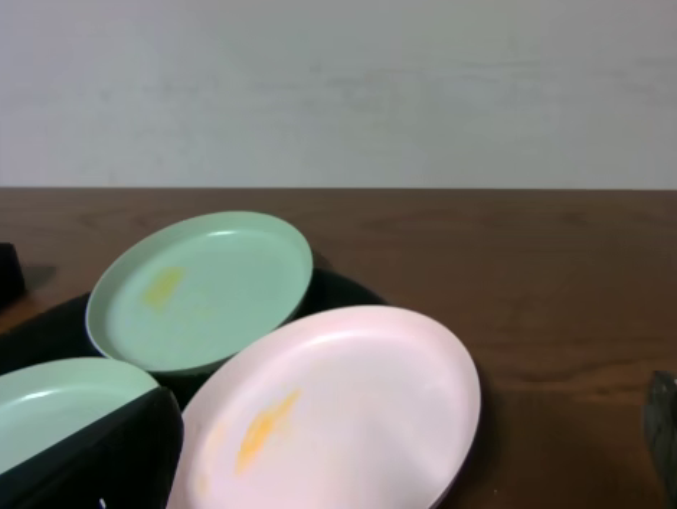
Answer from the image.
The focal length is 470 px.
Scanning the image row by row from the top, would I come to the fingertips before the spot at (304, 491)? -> Yes.
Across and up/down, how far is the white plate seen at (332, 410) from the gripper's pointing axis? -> The alignment correction needed for the white plate seen at (332, 410) in gripper coordinates is 4.2 cm left and 14.0 cm down.
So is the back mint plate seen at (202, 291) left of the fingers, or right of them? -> Left.
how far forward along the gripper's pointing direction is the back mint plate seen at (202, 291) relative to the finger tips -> Around 27.6 cm to go.
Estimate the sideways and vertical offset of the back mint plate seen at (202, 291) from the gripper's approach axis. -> The gripper should go 17.0 cm left and 13.0 cm down.
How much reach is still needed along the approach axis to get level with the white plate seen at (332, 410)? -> Around 14.9 cm forward.
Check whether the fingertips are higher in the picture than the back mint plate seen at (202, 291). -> No.
